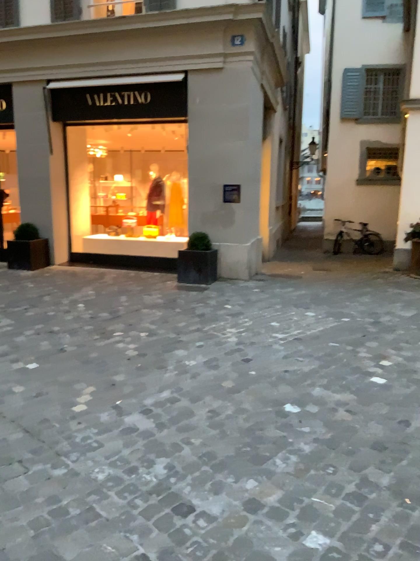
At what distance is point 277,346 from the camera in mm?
4094

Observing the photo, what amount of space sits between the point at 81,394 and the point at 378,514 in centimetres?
195

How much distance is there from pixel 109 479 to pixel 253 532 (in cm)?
73

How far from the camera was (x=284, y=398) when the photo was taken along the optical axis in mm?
3053

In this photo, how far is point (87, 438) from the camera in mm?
2562

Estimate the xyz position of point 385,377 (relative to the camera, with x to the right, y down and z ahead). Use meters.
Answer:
(1.28, 0.75, 3.40)

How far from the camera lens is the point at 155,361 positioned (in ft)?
12.2

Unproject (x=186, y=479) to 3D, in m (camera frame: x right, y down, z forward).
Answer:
(-0.11, 0.96, 2.19)

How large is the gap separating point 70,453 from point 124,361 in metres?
1.31

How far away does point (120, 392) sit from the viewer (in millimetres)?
3143

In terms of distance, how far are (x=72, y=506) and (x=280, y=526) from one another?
2.91 feet

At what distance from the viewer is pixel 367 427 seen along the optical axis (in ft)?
8.78

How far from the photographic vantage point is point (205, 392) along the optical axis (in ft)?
10.4

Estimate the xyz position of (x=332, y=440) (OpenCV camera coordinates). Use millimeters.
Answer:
(669, 899, 2535)

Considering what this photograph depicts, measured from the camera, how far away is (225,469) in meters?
2.28

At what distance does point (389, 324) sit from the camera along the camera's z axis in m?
4.86

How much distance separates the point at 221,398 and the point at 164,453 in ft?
2.36
